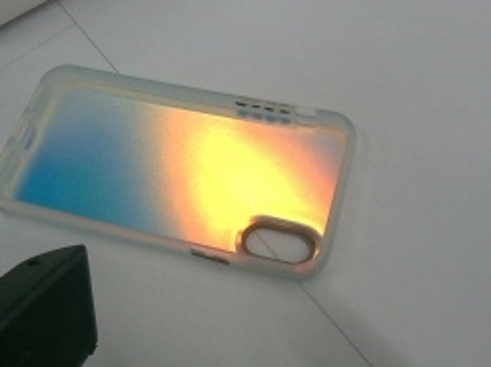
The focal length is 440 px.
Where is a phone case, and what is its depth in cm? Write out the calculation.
Pixel: (174, 164)
Opposite edges: (18, 129), (339, 201)
Span in the image = √((339 - 18)² + (201 - 129)²) = 329 px
Real span ≈ 14.9 cm
Depth = focal length · real span / span in the image = 440 · 14.9 / 329 = 19.9 cm
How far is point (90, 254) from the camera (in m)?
0.18
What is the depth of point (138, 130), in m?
0.20
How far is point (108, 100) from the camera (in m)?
0.20
